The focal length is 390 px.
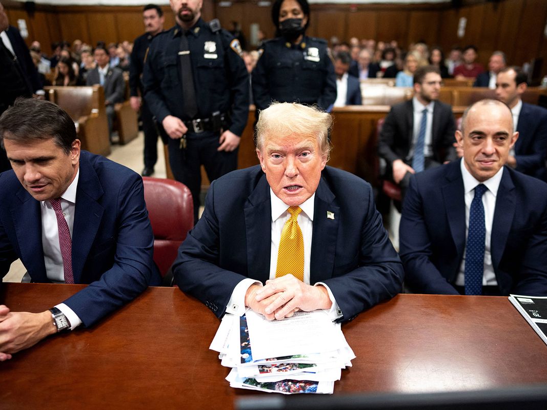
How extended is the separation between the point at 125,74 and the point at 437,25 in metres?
10.8

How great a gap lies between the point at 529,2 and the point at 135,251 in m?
10.4

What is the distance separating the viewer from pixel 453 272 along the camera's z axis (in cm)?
176

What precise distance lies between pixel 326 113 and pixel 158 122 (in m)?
1.89

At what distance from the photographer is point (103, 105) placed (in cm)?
561

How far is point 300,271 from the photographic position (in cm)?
144

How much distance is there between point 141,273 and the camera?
1378mm

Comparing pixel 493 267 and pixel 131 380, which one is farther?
pixel 493 267

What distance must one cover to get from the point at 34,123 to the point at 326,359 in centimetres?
118

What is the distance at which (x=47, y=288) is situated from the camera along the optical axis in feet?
4.43

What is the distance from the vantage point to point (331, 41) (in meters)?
13.8

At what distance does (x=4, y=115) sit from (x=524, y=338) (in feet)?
5.75

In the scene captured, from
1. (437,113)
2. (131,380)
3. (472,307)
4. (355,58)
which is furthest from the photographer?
(355,58)

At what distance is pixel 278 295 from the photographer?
1.17 metres

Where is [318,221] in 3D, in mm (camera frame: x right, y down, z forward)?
(164, 60, 1434)

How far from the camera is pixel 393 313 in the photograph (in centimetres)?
124

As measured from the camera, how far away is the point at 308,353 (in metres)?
1.01

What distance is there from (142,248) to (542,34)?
9.75 meters

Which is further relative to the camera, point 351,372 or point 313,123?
point 313,123

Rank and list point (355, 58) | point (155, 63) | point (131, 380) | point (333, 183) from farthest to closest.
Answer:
point (355, 58), point (155, 63), point (333, 183), point (131, 380)

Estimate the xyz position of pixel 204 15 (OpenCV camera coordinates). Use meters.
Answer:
(-2.00, -5.48, 11.39)

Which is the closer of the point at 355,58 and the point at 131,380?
the point at 131,380

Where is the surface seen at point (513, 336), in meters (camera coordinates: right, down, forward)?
(0.69, 0.38, 1.13)
